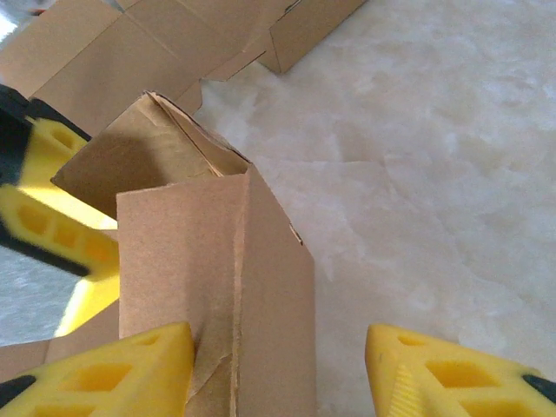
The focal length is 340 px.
distance from camera to the spot at pixel [129, 239]:
107 millimetres
farther from viewpoint the spot at pixel [435, 317] vs the folded box panel at [217, 295]:
the spot at pixel [435, 317]
point-to-point distance the spot at pixel [95, 205]–the spot at pixel [346, 20]:
279 millimetres
camera-to-spot at pixel [346, 20] distance:
310 millimetres
